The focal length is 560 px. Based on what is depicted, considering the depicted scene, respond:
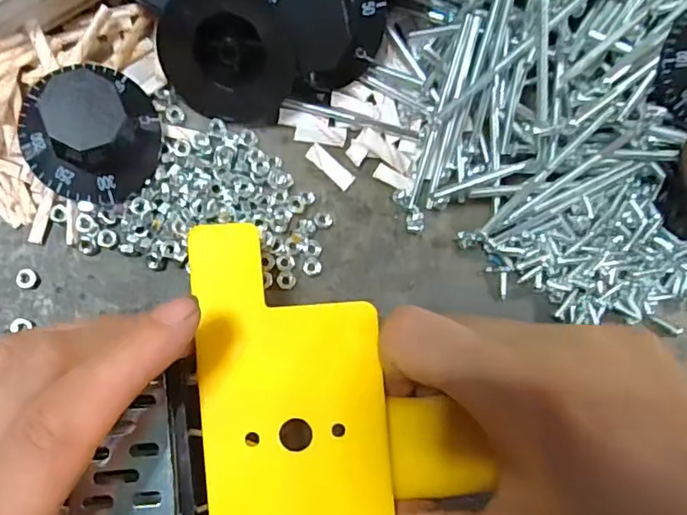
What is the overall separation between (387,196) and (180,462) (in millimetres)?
135

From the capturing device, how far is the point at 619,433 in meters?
0.15

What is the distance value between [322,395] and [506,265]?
11.0 cm

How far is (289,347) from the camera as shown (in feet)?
0.57

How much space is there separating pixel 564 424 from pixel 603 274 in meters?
0.12

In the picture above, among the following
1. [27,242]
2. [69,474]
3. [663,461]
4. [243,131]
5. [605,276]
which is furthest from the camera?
[605,276]

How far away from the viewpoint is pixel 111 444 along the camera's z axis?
0.17 metres

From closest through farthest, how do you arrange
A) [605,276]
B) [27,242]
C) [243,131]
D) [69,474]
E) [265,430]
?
[69,474] < [265,430] < [27,242] < [243,131] < [605,276]

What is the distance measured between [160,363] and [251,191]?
0.10 m

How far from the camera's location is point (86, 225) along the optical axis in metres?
0.20

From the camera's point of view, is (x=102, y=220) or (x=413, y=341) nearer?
(x=413, y=341)

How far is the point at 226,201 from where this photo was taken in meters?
0.21

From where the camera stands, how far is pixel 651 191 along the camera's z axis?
26.3cm

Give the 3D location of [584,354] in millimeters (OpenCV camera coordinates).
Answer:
(66, 28, 162)

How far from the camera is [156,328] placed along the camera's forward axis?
13.2 cm

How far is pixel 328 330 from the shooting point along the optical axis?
177mm

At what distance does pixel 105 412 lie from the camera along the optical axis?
0.12 meters

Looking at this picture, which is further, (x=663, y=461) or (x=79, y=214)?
(x=79, y=214)

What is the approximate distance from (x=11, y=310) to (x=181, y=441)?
8.6cm

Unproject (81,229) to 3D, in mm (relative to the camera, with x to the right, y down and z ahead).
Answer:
(-97, -10, 198)

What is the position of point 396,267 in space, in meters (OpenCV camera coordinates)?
(0.020, 0.005, 0.235)

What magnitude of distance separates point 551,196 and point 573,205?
11 mm

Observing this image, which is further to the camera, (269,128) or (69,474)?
(269,128)
